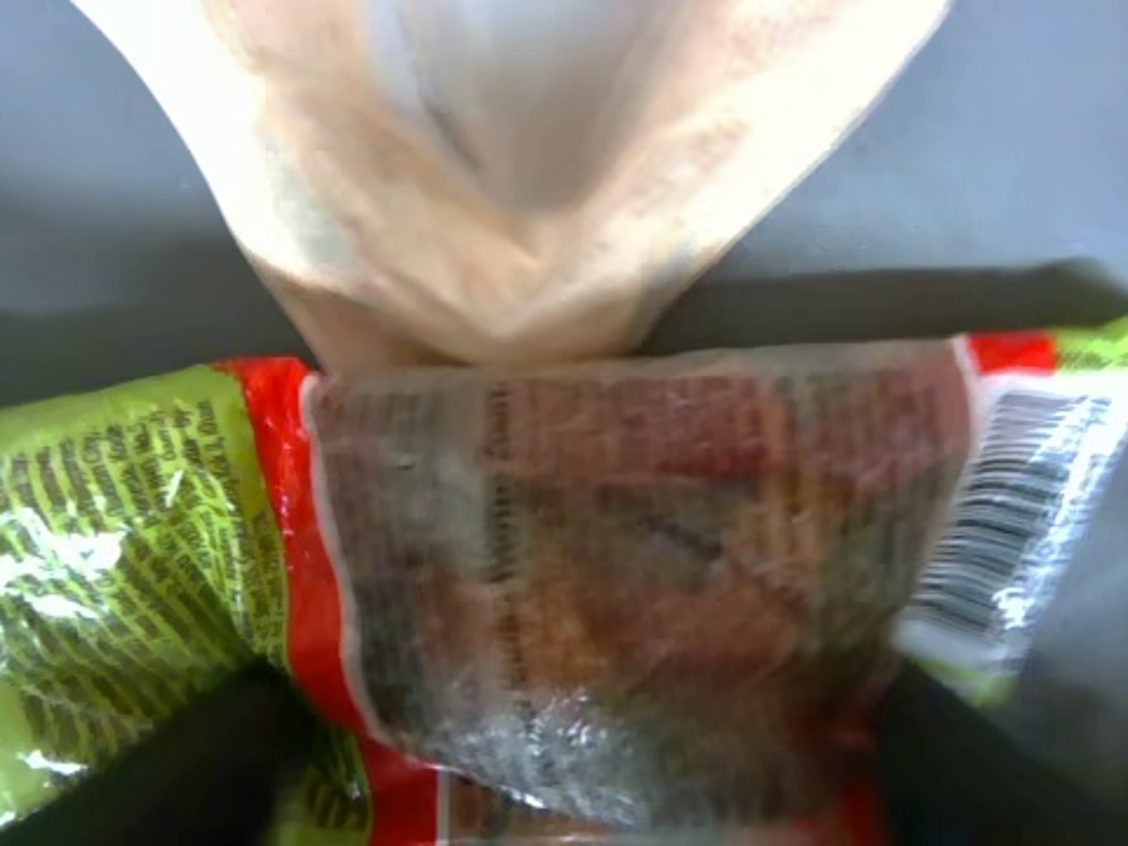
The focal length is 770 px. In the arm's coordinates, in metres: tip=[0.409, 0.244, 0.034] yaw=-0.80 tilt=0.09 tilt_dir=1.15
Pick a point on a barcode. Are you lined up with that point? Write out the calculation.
Barcode: at (1014, 494)
Going straight down, the gripper lands at: (560, 695)
Gap right in the image ~ 0.046 m
Gap up in the image ~ 0.032 m
Image right, in the arm's axes = (cos(yaw), sin(yaw)) = (cos(-0.80), sin(-0.80)) = (0.697, -0.717)
Image up, in the arm's axes = (-sin(yaw), cos(yaw)) = (0.717, 0.697)
Move = gap right * image right + gap up * image up = 0.046 * (0.697, -0.717) + 0.032 * (0.717, 0.697) = (0.055, -0.011) m
Goal = tip + move = (0.409, 0.244) + (0.055, -0.011) = (0.464, 0.233) m
Length of the move = sqrt(0.055**2 + (-0.011)**2) = 0.056 m
Lined up (within 0.02 m)? 0.056 >= 0.02, so no
